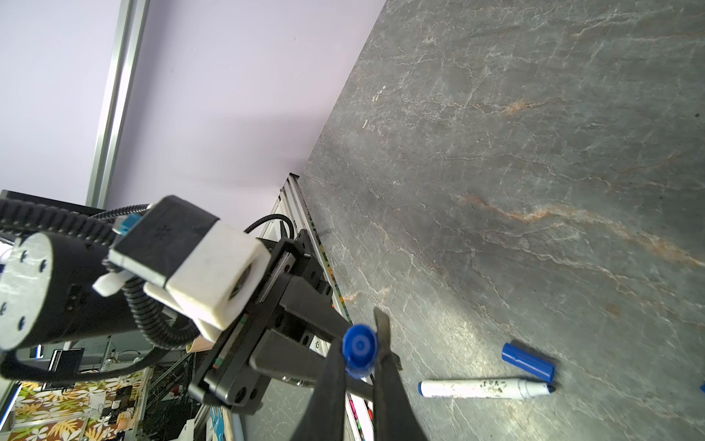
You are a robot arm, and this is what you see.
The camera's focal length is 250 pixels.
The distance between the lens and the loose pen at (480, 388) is 21.7 centimeters.
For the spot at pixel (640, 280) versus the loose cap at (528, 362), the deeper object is the loose cap at (528, 362).
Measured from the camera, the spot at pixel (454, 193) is 29.6 centimeters away.
